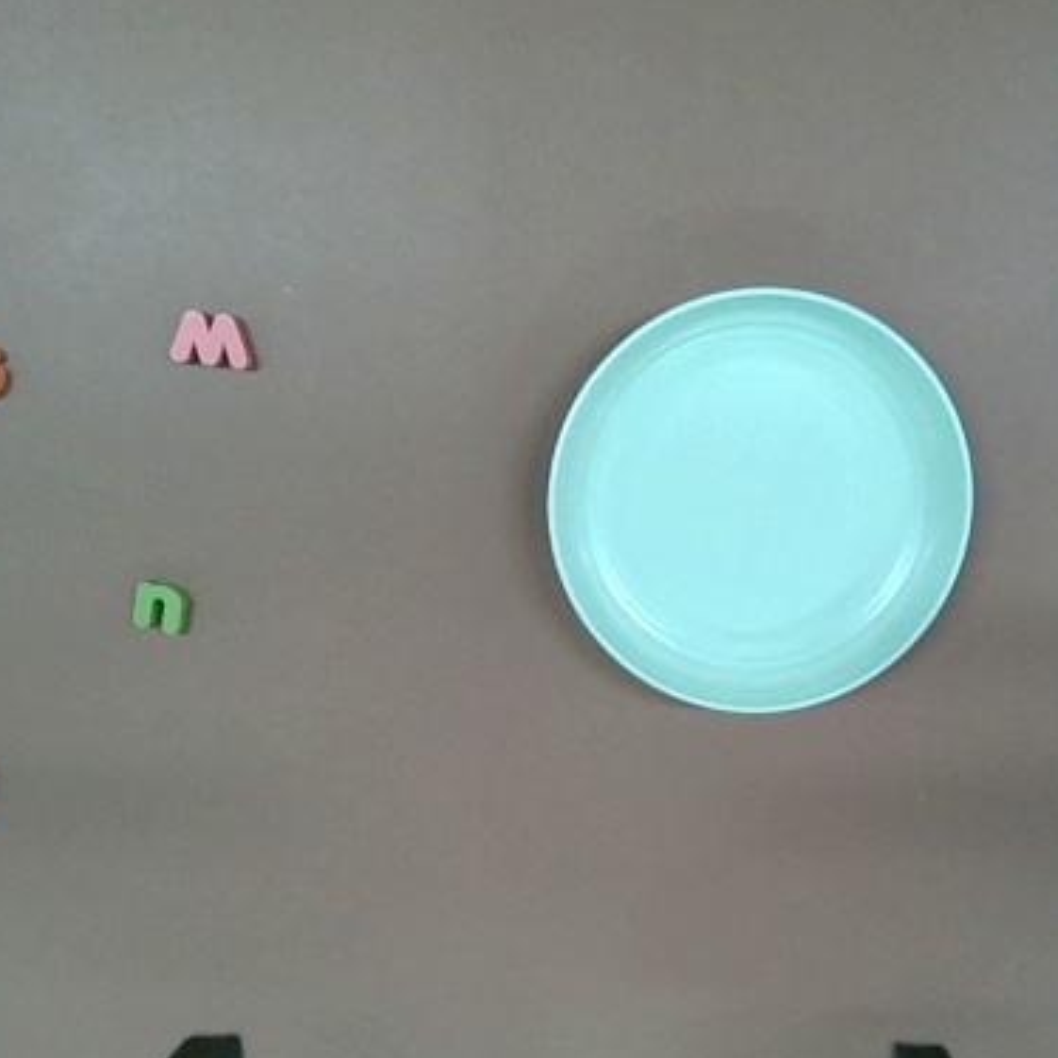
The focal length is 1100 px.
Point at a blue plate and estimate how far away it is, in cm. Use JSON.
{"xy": [759, 482], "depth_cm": 52.8}
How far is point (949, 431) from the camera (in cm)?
50.2
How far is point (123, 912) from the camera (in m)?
0.591
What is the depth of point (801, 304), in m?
0.489
